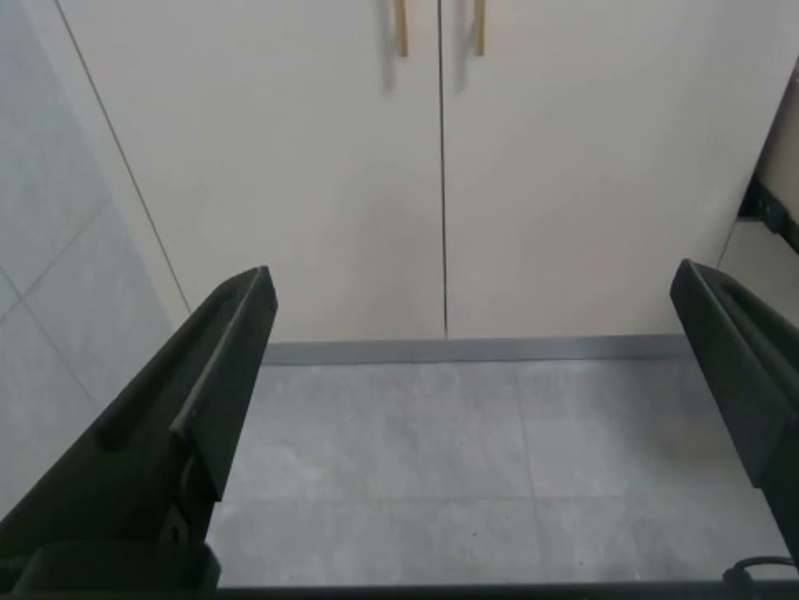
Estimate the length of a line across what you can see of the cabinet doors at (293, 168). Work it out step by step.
Actual size ≈ 39.2 cm
Endpoints: (133, 171), (441, 166)
Size in the image = √((441 − 133)² + (171 − 166)²) = 308 px
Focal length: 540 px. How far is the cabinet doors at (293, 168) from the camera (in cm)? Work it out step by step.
Distance from the camera = focal length × actual size / size in the image = 540 × 39.2 / 308 = 68.7 cm
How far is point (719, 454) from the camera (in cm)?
86.1
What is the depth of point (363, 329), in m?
0.892
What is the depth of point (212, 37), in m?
0.581
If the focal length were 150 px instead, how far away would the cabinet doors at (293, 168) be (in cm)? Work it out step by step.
Distance from the camera = focal length × actual size / size in the image = 150 × 39.2 / 308 = 19.1 cm
